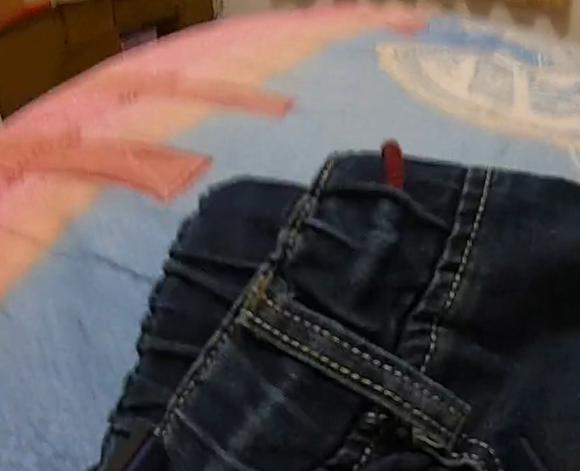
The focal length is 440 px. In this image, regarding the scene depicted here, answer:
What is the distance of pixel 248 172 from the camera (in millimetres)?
240

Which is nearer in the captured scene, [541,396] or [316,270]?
[541,396]

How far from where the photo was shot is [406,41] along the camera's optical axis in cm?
53.3

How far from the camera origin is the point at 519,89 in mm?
407

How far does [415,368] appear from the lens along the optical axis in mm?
118

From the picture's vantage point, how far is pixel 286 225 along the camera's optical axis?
14.6 cm

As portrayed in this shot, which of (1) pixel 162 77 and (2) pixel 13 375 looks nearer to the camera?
(2) pixel 13 375

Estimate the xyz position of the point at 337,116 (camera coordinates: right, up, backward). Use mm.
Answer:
(32, 87, -308)

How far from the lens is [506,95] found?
387 millimetres

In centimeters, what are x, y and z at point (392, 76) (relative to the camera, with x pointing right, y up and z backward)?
(9.4, 15.7, -39.7)

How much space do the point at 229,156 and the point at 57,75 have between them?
5.275 feet

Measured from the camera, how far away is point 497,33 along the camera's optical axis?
0.71m

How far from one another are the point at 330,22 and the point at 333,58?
0.642 feet

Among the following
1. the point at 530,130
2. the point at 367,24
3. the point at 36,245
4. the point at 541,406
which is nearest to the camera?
the point at 541,406

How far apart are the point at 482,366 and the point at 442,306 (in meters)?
0.02

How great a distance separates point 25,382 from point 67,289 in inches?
1.84

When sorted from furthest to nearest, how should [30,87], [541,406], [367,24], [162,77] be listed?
1. [30,87]
2. [367,24]
3. [162,77]
4. [541,406]

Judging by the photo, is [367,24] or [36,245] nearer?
[36,245]

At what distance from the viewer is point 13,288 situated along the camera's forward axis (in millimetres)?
177

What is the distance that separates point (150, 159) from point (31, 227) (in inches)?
3.18

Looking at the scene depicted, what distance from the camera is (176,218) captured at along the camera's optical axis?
0.21 m

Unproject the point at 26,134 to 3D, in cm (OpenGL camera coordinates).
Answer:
(-21.0, 9.0, -29.9)

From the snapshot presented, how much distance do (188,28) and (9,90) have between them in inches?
36.94
